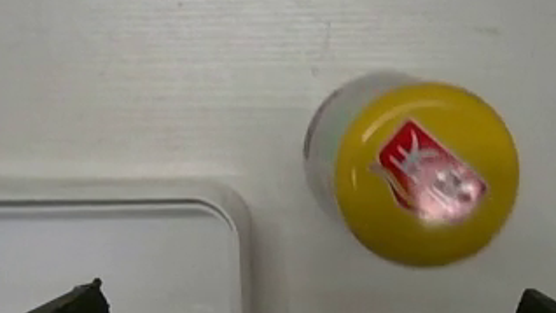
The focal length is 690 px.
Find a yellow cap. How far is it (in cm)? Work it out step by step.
Position in the image: (425, 172)
Opposite edges: (334, 173), (518, 173)
Span in the image = 518 - 334 = 184 px
Real span ≈ 3.3 cm
Depth = focal length · real span / span in the image = 690 · 3.3 / 184 = 12.4 cm
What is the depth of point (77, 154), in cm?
30.6
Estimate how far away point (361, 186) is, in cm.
12.2
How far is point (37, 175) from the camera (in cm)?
30.7
